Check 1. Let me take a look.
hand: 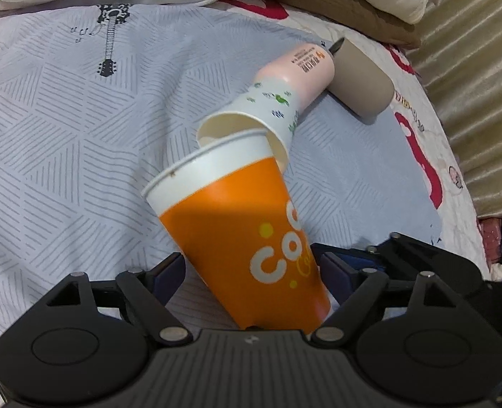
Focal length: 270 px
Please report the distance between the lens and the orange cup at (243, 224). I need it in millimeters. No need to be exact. 122 mm.
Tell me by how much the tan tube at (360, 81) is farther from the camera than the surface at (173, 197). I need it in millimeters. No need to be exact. 169 mm.
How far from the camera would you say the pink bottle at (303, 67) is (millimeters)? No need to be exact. 235 mm.
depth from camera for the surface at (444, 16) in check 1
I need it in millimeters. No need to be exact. 712 mm.
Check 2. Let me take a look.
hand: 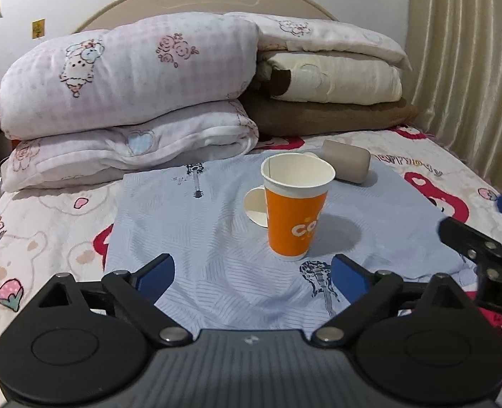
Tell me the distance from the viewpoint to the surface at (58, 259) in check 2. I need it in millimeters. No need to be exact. 359 mm.
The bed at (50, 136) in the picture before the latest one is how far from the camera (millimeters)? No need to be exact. 162 mm.
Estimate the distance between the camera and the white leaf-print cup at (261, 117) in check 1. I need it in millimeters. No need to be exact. 175 mm.
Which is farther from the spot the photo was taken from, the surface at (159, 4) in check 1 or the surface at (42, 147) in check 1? The surface at (159, 4) in check 1.
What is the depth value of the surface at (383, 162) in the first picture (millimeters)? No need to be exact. 348 mm.
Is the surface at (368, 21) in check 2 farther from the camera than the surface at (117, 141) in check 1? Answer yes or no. Yes.
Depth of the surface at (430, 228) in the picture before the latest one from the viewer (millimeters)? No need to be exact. 358 mm.
